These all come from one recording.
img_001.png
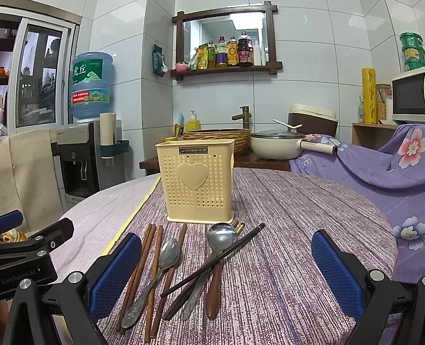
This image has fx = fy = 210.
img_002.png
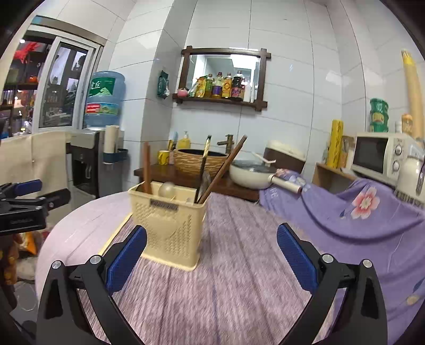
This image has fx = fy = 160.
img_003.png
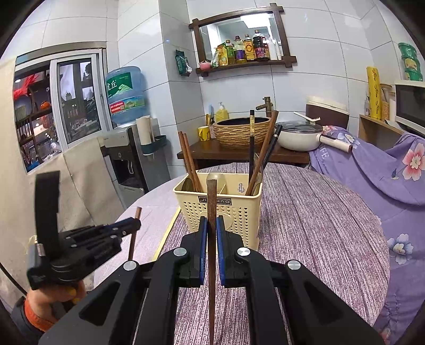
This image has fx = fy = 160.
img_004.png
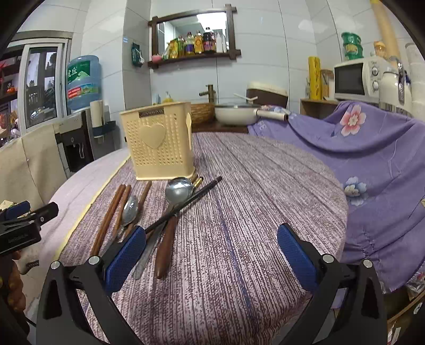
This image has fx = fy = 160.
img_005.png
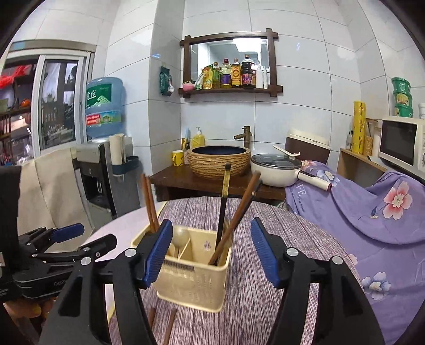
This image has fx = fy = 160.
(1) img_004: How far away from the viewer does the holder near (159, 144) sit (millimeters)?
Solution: 300 millimetres.
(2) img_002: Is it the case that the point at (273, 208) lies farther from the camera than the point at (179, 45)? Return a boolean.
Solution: False
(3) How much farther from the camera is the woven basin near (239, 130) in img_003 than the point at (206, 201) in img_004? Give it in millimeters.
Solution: 574 millimetres.
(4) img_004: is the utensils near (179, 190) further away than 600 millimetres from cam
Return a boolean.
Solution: False
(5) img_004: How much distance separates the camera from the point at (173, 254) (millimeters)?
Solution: 165 millimetres.
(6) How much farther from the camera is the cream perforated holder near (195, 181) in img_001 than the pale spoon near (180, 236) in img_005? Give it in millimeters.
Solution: 133 millimetres.
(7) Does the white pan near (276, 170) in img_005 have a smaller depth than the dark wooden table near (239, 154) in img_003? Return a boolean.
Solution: True
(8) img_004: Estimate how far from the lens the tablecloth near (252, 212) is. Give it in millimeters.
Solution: 222 millimetres.
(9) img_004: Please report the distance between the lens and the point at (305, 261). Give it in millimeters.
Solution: 66 millimetres.
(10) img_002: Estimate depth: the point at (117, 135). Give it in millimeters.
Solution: 843 millimetres.
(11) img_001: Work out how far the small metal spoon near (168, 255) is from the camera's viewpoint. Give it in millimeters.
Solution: 274 millimetres.
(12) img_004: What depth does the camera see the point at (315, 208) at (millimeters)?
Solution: 213 millimetres.
